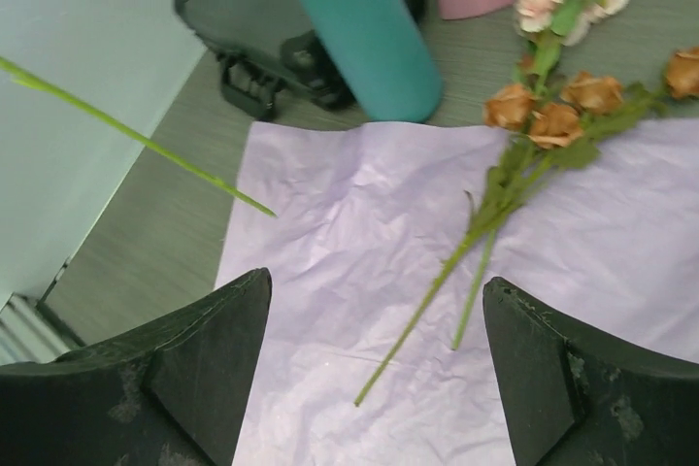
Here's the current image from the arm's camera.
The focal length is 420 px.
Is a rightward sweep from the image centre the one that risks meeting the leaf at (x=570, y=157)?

Yes.

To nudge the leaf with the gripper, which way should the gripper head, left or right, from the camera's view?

Right.

